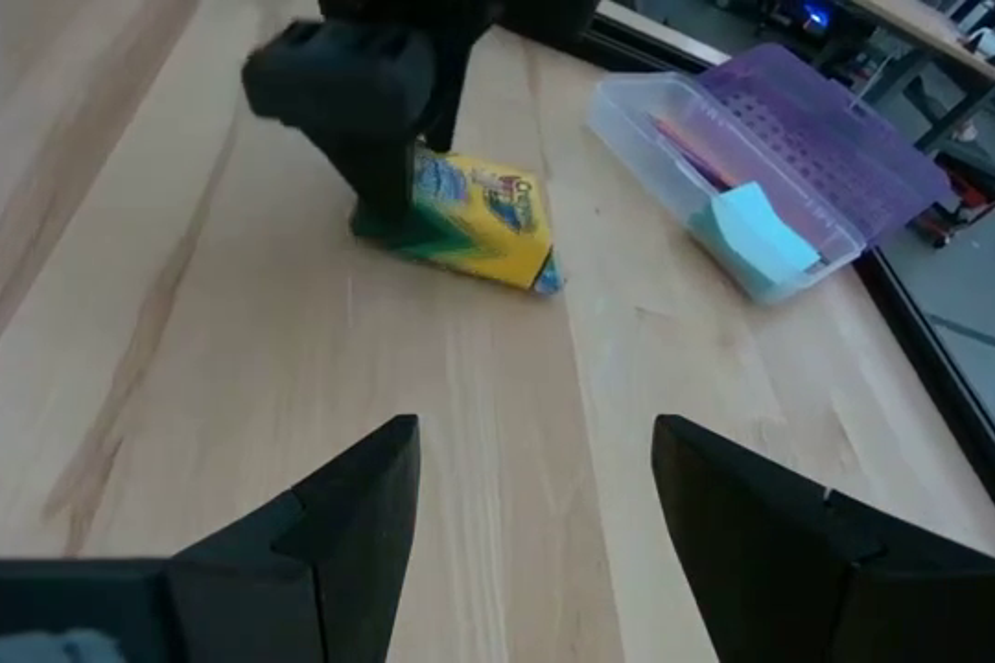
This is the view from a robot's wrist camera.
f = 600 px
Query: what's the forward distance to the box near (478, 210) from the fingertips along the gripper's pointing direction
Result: 19.5 cm or so.
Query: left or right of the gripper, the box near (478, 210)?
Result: Confirmed: left.
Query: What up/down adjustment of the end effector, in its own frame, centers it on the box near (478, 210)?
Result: You need 1.0 cm up.
